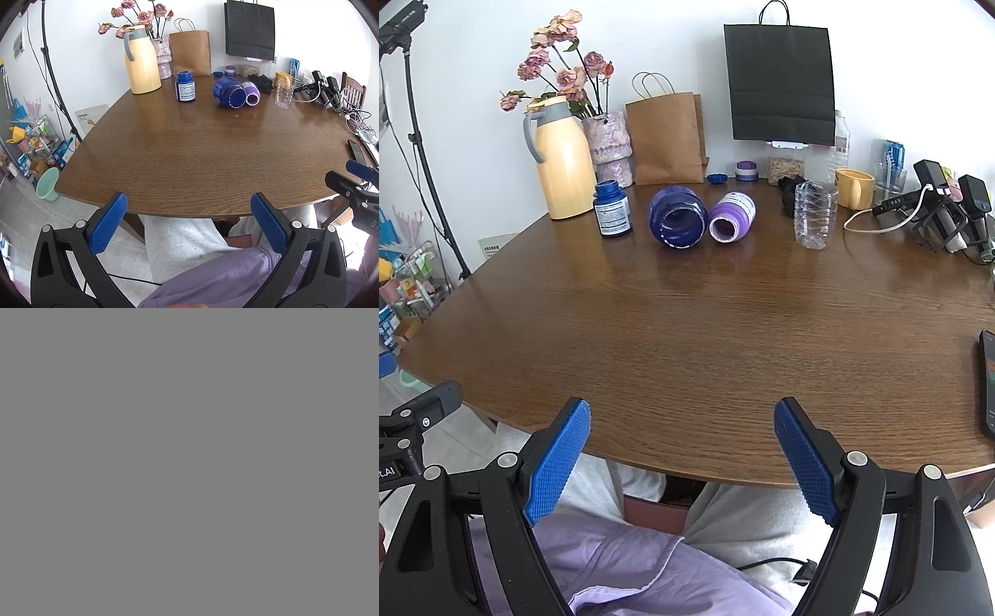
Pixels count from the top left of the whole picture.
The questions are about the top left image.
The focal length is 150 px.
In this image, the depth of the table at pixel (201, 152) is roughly 11.5 inches.
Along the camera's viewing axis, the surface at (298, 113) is 15.4 inches out.
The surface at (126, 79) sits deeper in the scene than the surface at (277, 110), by 16.2 inches.
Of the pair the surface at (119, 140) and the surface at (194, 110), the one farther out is the surface at (194, 110).
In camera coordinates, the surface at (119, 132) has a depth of 14.7 inches.
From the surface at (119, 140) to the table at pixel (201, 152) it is 8.3 inches.
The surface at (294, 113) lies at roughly 15.4 inches from the camera.
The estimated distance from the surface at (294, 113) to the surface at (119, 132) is 22.1 inches.
